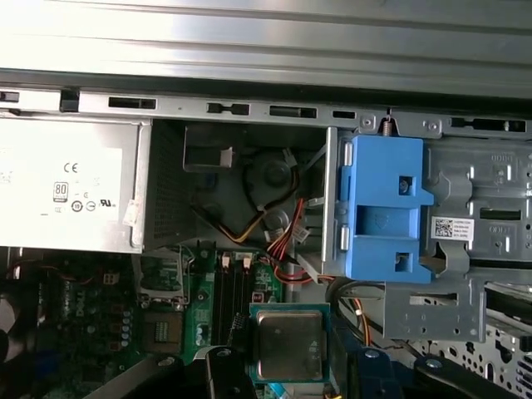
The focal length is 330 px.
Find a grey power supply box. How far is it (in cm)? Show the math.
Position in the image: (89, 184)
Endpoints: (96, 250), (98, 119)
Span in pixels = √((98 − 96)² + (250 − 119)²) = 131 px
Real span ≈ 7.8 cm
Distance from the camera = focal length × real span ÷ span in pixels = 330 × 7.8 ÷ 131 = 19.6 cm
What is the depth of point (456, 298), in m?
0.191
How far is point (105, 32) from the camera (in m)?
0.360
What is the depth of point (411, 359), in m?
0.322
